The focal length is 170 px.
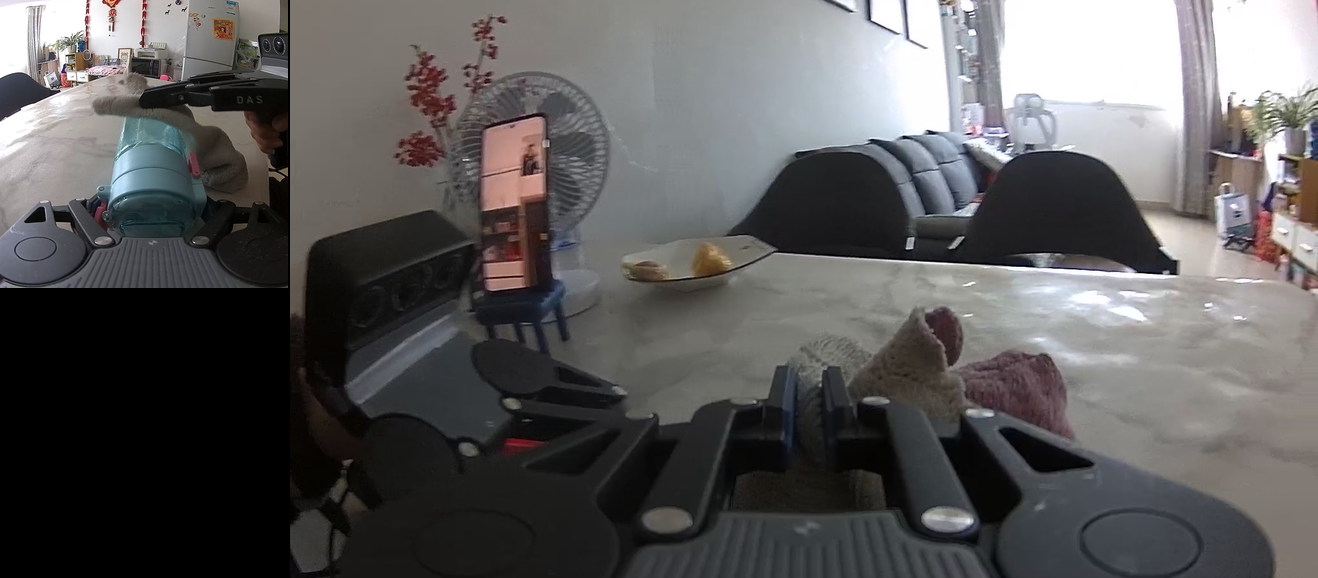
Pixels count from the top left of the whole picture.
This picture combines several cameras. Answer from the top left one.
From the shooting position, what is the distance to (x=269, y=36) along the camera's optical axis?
11.6cm

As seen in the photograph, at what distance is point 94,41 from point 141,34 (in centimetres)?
111.7

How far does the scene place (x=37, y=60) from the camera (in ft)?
11.842

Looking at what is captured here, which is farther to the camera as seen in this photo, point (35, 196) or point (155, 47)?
point (155, 47)

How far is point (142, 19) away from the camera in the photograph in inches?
83.00

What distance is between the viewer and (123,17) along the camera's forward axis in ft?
7.340

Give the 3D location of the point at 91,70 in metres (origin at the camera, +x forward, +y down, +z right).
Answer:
(2.736, -1.366, -0.976)

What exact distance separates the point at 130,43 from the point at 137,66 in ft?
1.870

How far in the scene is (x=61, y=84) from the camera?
349.7 cm

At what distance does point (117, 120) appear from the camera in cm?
34.7

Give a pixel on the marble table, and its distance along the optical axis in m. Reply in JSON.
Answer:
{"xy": [40, 144], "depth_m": 0.268}

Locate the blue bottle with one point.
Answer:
(151, 177)

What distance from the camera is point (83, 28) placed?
2701mm

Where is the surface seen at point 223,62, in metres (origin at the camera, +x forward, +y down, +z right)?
(1.562, -0.949, 0.893)

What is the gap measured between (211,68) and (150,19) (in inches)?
52.99

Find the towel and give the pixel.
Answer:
(215,144)

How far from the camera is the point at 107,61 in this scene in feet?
9.223

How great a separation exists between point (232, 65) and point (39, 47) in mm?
4958

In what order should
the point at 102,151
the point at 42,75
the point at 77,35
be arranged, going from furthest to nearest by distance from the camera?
1. the point at 42,75
2. the point at 77,35
3. the point at 102,151

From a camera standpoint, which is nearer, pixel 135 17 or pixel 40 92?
pixel 40 92
